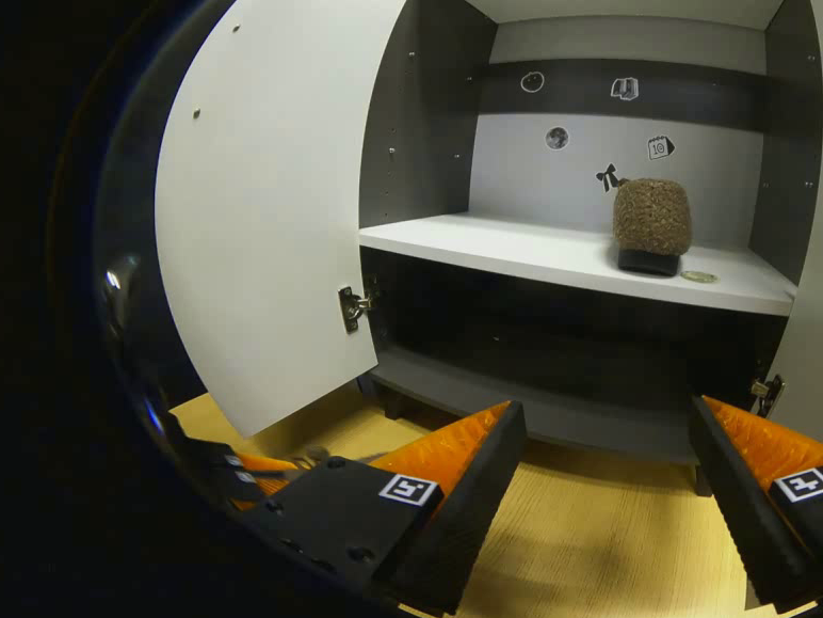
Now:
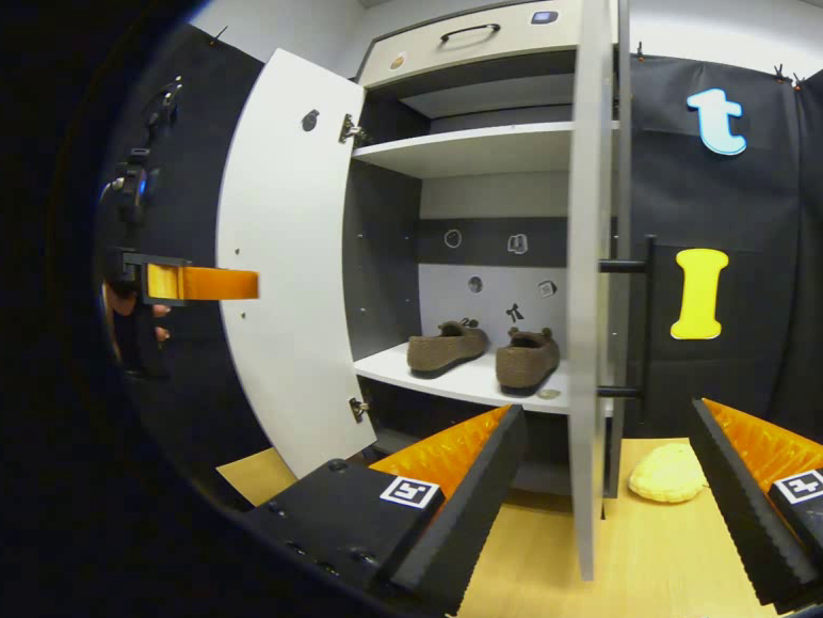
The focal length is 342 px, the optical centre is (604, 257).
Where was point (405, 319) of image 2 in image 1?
[449, 181]
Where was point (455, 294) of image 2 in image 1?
[526, 149]
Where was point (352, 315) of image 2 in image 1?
[373, 156]
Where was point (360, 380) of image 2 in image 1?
[365, 255]
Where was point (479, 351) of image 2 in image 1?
[558, 220]
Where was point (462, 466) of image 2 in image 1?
on the gripper
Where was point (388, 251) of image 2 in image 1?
[443, 87]
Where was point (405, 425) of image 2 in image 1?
[425, 338]
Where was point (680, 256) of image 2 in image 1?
hidden
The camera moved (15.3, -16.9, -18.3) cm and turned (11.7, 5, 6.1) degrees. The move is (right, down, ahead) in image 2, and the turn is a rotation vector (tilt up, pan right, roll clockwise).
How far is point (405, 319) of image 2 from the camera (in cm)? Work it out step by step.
In image 1: (449, 181)
Lens distortion: too large to triangulate
Estimated depth: about 69.5 cm
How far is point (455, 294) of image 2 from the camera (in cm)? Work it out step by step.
In image 1: (526, 149)
Lens distortion: too large to triangulate
Estimated depth: about 74.8 cm
